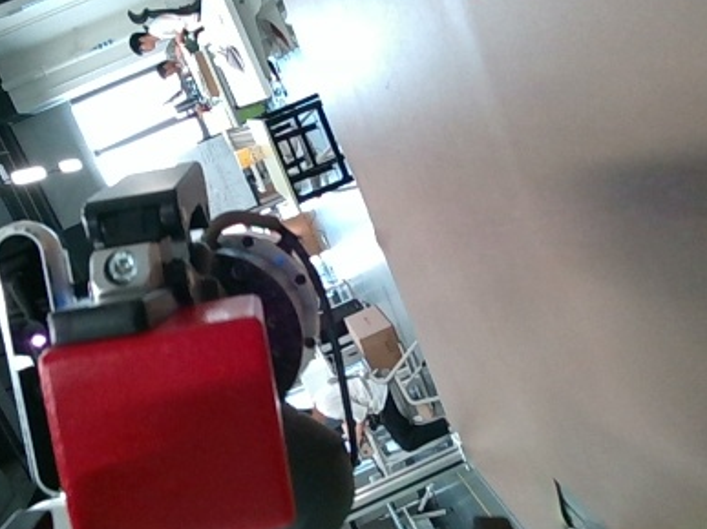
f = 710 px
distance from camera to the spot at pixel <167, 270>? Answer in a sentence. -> The spot at pixel <167, 270> sits about 26.5 centimetres away.
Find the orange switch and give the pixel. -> The camera can't see the orange switch from here.
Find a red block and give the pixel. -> <161, 425>
